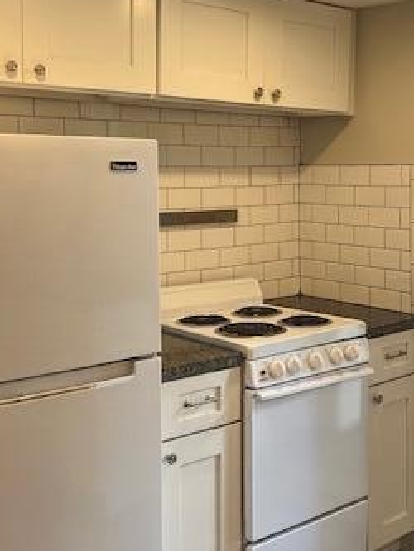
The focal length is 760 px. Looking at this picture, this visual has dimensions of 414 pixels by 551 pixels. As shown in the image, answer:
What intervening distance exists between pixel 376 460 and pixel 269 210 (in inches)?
44.0

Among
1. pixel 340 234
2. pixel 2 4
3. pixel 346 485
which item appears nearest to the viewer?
pixel 2 4

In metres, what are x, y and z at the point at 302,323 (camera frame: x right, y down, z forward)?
(0.34, 0.17, 2.64)

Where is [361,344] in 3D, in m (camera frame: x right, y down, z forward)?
(0.54, 0.24, 2.59)

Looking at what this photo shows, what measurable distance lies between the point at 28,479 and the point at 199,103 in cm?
144

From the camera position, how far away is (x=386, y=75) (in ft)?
9.48

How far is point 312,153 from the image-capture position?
10.6 ft

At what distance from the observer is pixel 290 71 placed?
2806mm

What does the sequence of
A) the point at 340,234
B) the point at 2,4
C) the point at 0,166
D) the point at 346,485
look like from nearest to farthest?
the point at 0,166 < the point at 2,4 < the point at 346,485 < the point at 340,234

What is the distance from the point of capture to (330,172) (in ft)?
10.4

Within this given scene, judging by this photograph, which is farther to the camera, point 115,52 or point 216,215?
point 216,215

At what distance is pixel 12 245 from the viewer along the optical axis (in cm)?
178

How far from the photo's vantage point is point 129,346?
200 centimetres

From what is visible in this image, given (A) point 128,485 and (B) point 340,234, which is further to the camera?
(B) point 340,234

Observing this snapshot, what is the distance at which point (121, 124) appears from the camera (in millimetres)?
2727

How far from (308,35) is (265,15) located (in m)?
0.22

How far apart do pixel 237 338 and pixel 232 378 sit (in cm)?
16

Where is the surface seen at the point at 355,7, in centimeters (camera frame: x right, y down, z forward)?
(59, -107, 295)

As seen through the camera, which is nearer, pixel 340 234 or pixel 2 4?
pixel 2 4

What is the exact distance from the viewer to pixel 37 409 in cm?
185

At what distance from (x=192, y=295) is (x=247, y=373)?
2.15 feet

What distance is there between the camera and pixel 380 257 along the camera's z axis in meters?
2.97

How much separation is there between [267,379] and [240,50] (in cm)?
116
